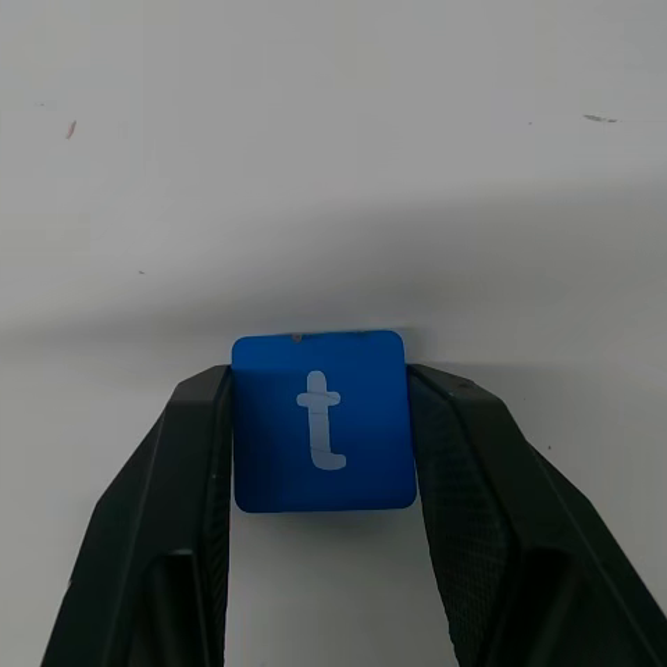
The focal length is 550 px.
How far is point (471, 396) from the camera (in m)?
0.078
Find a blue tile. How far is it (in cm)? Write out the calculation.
Location: (321, 413)
Edge pixels: (318, 335), (326, 508)
Size in the image = sqrt((326 - 318)**2 + (508 - 335)**2) = 173 px
Physical size ~ 2.8 cm
Depth = focal length * physical size / size in the image = 550 * 2.8 / 173 = 8.9 cm
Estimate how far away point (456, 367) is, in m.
0.098
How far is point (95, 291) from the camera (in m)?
0.105
